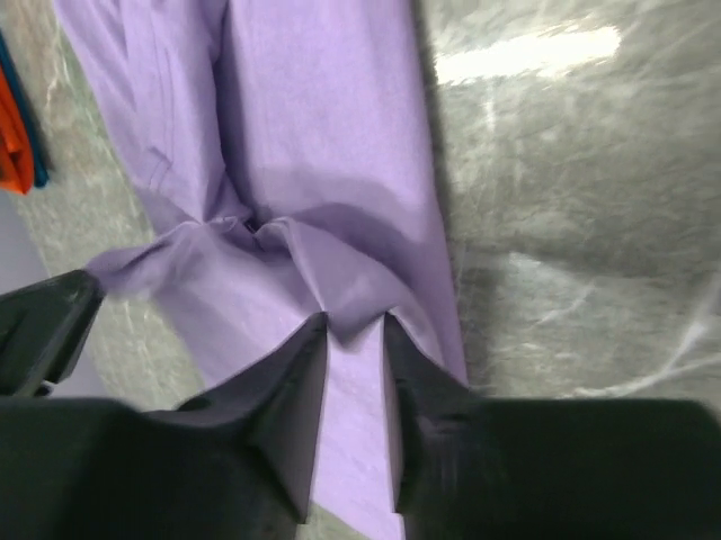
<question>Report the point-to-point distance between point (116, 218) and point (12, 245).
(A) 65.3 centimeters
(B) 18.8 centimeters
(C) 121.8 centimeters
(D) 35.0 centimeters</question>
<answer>(D)</answer>
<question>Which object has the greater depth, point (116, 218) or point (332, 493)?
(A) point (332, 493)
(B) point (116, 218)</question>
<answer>(B)</answer>
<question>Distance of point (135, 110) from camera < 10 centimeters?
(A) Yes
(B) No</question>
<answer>(B)</answer>
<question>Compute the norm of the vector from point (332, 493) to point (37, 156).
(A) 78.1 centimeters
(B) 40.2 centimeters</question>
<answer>(B)</answer>
